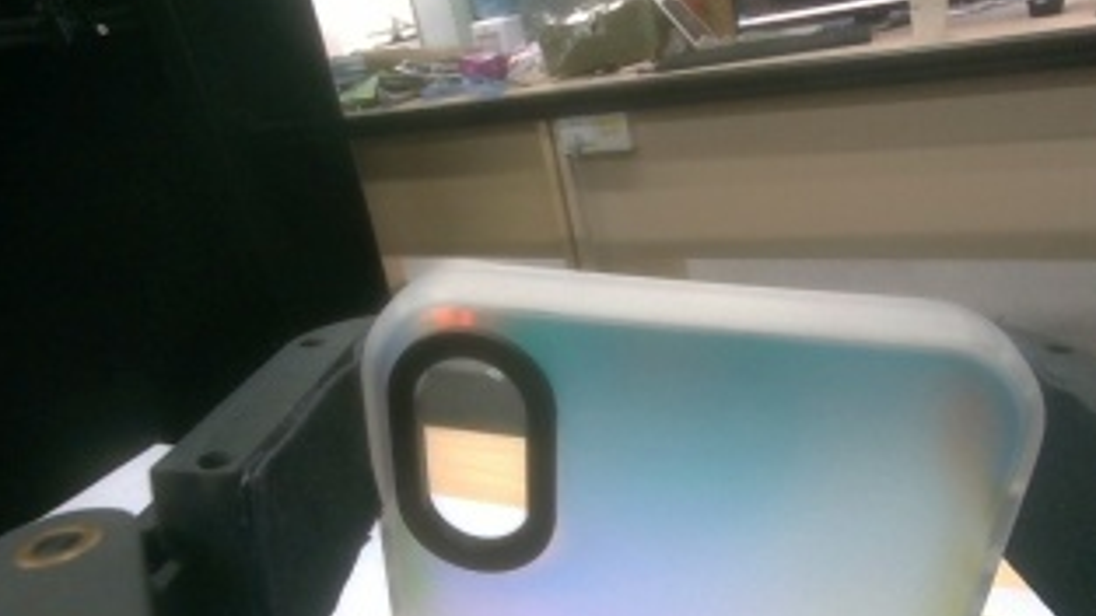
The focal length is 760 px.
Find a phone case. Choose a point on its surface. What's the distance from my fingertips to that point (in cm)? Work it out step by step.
Where the fingertips would meet: pixel (662, 353), depth: about 11.2 cm
Phone case: pixel (786, 435), depth: about 7.9 cm
Forward = object depth - fingertip depth = 7.9 - 11.2 = -3.3 cm
Right of the fingertips: about 1.0 cm
Down from the fingertips: about 0.7 cm
Total distance = sqrt(forward^2 + right^2 + down^2) = sqrt((-3.3)^2 + 1.0^2 + 0.7^2) = 3.5 cm
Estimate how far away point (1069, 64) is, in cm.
118.8
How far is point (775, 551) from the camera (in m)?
0.084
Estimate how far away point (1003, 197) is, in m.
1.425
